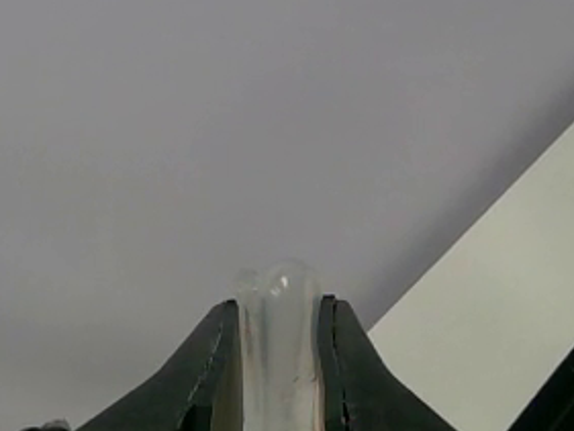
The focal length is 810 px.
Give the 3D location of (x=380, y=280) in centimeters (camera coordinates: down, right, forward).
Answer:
(5.5, 8.0, 68.5)

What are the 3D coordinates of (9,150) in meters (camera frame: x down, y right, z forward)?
(-0.045, -0.190, 0.558)

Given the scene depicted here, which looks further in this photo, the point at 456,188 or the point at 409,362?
the point at 456,188

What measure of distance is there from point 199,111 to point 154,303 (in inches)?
6.37

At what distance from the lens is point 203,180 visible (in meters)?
0.60

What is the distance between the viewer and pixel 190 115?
1.900 ft

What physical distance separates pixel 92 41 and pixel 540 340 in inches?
14.12

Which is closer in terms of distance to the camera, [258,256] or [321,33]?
[321,33]

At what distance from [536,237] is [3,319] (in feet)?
1.32

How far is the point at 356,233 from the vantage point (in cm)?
65.8

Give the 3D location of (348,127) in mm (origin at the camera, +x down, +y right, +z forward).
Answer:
(-67, 47, 613)

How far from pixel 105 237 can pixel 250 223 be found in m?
0.11

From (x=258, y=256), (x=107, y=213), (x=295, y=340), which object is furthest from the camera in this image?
(x=258, y=256)

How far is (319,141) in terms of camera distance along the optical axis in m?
0.61

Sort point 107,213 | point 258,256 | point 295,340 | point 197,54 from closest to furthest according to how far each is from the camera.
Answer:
point 295,340 → point 197,54 → point 107,213 → point 258,256

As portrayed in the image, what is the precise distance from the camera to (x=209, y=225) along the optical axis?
0.62 metres

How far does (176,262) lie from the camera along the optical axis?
629 mm

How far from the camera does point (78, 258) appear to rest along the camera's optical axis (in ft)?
1.99

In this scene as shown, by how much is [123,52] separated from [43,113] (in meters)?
0.07

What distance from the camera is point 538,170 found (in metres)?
0.63

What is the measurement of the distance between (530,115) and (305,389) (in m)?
0.54

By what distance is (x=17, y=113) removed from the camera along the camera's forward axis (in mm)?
548

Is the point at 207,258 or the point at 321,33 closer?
the point at 321,33
